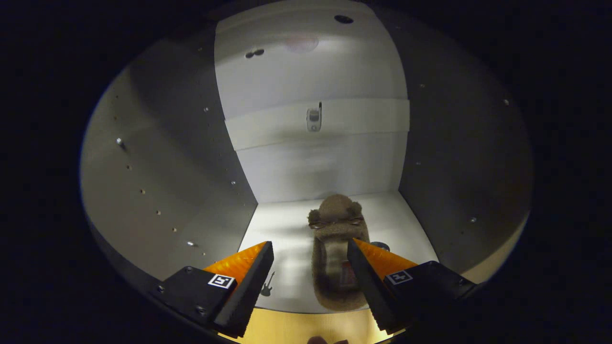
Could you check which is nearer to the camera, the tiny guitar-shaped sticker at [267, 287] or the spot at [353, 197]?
The tiny guitar-shaped sticker at [267, 287] is nearer.

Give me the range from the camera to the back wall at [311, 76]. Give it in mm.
Roughly 204mm from the viewpoint.

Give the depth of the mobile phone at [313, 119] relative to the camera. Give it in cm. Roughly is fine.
About 25cm.

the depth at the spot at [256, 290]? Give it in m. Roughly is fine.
That's 0.07m.

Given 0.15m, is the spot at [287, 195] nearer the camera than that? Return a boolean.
false

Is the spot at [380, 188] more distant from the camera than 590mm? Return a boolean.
false

